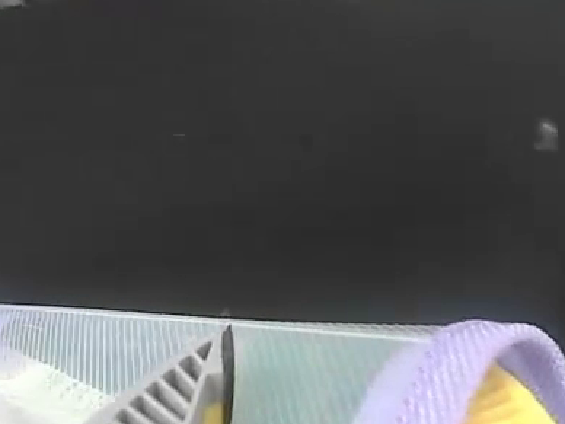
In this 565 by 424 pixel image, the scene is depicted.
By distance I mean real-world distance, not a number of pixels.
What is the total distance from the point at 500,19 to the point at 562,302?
0.172m

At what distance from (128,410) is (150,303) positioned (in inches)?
8.23

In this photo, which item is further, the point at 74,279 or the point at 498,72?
the point at 498,72

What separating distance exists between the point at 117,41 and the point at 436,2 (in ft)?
0.604

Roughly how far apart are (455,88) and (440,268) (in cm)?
10.9

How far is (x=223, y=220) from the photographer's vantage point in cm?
32.8

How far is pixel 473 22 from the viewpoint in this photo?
0.392 m

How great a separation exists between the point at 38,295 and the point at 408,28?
0.246 metres

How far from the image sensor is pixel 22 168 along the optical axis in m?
0.323

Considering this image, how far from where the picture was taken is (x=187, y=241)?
1.056 ft

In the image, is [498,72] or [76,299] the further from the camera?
[498,72]

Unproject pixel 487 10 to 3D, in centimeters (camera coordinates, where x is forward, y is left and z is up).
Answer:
(39.7, -12.2, 11.9)

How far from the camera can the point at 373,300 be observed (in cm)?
32.2

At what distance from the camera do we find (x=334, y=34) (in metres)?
0.375

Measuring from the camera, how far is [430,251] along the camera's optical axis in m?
0.336

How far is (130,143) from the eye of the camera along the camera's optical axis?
0.336 meters

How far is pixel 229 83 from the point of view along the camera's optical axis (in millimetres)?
355

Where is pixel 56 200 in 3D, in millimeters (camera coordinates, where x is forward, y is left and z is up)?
(321, 108, 5)

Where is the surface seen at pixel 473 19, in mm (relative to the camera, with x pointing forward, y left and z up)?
(393, -113, 113)

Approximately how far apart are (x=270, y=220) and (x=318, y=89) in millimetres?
81

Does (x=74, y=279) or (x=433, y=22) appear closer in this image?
(x=74, y=279)
